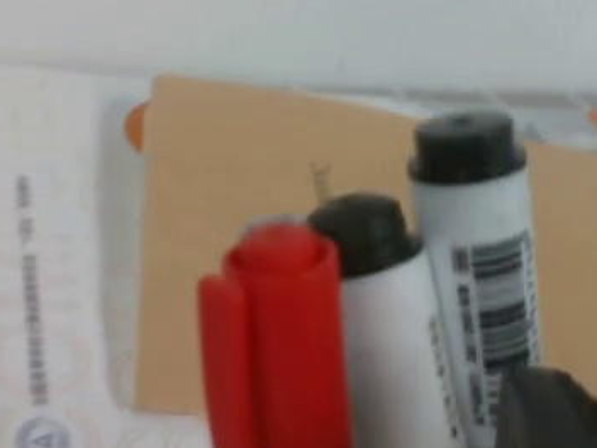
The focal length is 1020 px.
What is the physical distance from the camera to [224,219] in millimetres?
334

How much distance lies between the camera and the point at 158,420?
26.1 cm

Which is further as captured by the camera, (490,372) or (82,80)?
(82,80)

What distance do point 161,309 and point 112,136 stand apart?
0.097 m

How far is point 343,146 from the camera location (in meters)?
0.388

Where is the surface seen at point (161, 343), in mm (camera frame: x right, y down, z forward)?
(-37, 33, 282)

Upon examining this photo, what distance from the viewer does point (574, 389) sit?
10.6cm

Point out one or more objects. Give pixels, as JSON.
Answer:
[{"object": "red pen", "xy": [282, 403]}, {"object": "plainer black-capped marker", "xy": [382, 367]}]

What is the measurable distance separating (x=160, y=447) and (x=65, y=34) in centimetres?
18.3

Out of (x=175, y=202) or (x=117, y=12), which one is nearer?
(x=175, y=202)

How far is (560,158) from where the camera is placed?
0.421m

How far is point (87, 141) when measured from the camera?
0.360 m

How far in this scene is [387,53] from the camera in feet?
1.452

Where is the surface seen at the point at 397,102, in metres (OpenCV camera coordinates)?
(0.044, -0.054, 0.454)

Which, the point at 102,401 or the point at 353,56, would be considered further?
the point at 353,56

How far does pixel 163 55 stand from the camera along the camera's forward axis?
0.400m

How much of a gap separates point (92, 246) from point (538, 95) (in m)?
0.258
